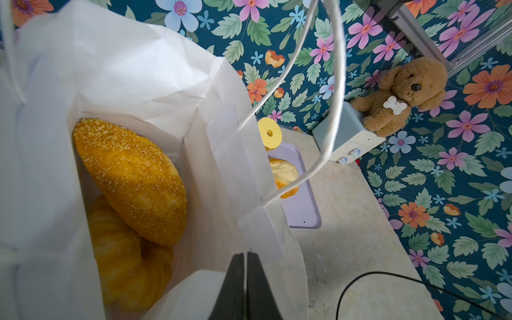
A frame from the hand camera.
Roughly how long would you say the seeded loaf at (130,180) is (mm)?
149 mm
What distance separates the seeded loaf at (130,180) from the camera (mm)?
181 mm
